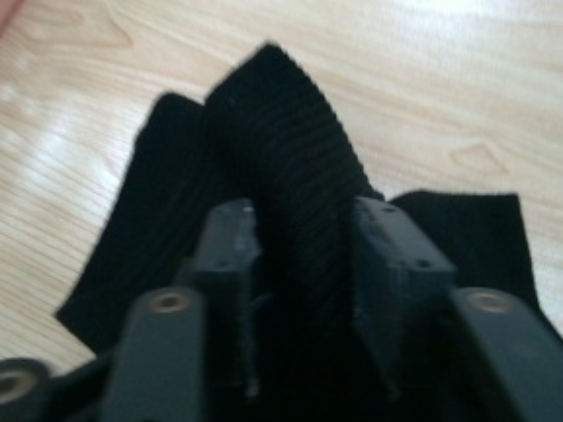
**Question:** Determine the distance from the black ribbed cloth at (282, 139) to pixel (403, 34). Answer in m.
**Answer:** I'd say 0.095 m.

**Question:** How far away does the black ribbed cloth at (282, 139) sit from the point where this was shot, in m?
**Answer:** Depth: 0.116 m.

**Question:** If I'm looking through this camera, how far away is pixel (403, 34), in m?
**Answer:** It's about 0.176 m away.

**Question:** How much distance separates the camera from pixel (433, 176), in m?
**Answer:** Pixel (433, 176) sits about 0.161 m away.

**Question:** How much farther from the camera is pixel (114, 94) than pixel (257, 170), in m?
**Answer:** Depth difference is 0.052 m.

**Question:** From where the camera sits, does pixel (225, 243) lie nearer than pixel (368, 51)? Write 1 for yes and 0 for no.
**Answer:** 1

